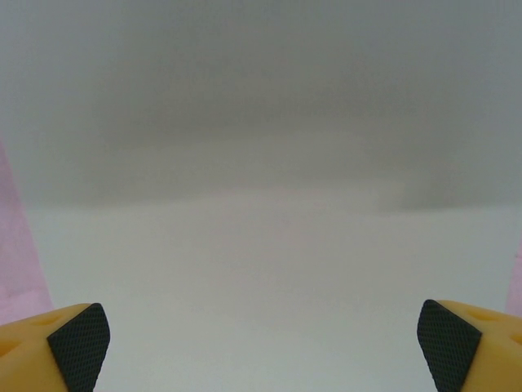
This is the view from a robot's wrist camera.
range to the paper located at x=261, y=269 from gripper tips	4.2 cm
